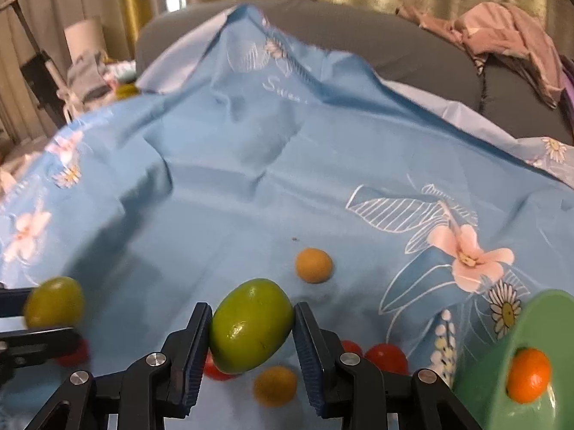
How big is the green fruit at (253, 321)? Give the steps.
Real size: about 4.2 cm
Opposite edges: (212, 358), (285, 293)
Size in the image = sqrt((285 - 212)^2 + (358 - 293)^2) = 98 px
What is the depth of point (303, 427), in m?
0.132
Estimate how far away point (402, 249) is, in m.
0.199
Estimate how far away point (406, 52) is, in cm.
32.1
